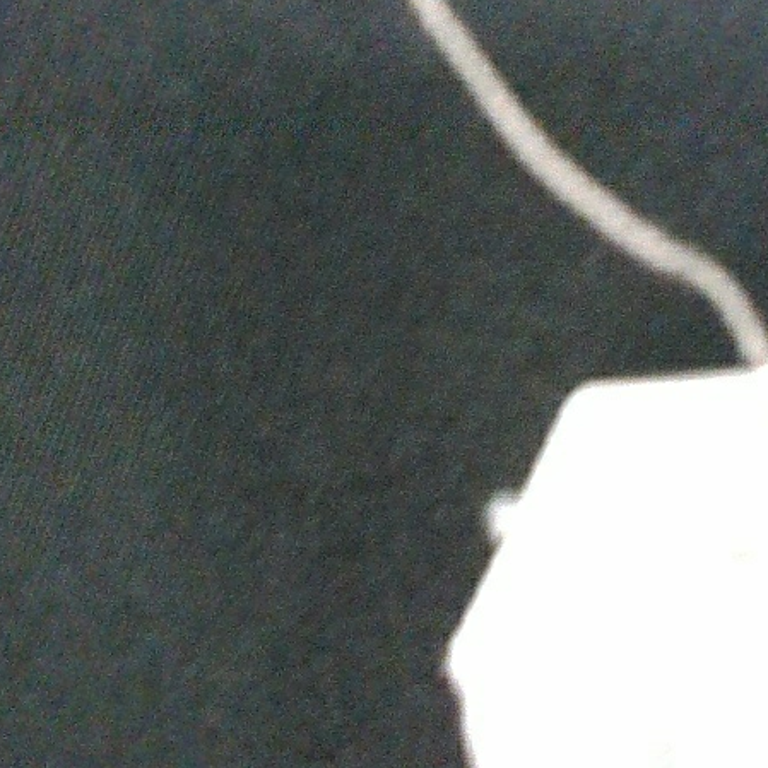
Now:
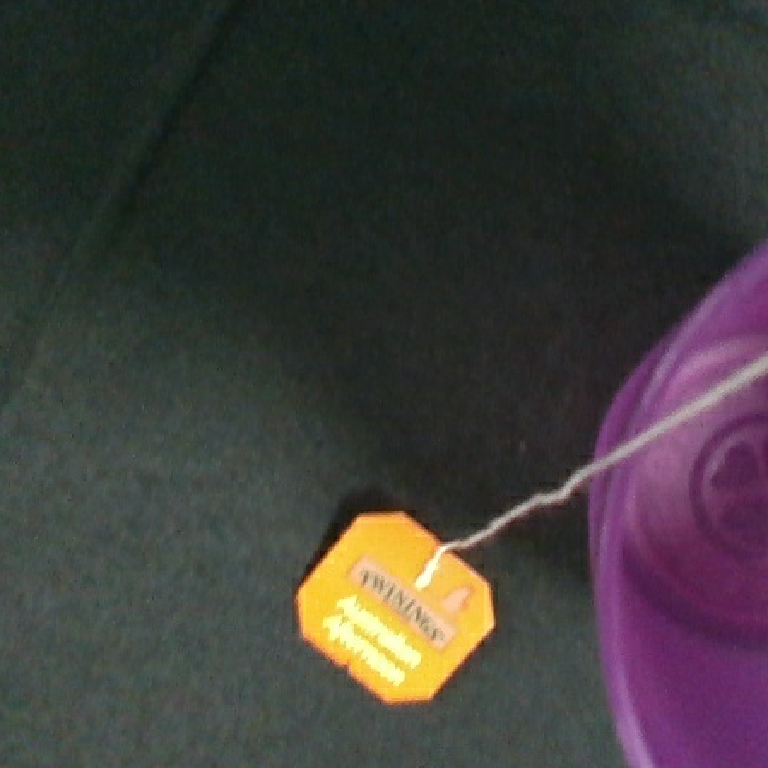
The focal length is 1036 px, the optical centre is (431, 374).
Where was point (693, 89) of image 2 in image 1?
out of view
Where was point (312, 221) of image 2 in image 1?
out of view
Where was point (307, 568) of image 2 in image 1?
out of view
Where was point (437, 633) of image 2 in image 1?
out of view
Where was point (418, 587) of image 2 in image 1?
out of view
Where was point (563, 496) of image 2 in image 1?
out of view
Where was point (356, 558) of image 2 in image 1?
out of view
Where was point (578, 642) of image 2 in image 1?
out of view
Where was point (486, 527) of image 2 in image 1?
out of view
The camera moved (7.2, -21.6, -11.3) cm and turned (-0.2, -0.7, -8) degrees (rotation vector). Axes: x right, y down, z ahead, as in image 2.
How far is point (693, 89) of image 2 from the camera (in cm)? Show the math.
Same point in image 1: out of view, so can't triangulate
Depth by eye ≈ 17.5 cm
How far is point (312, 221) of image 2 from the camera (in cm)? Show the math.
Same point in image 1: out of view, so can't triangulate
Depth by eye ≈ 17.7 cm
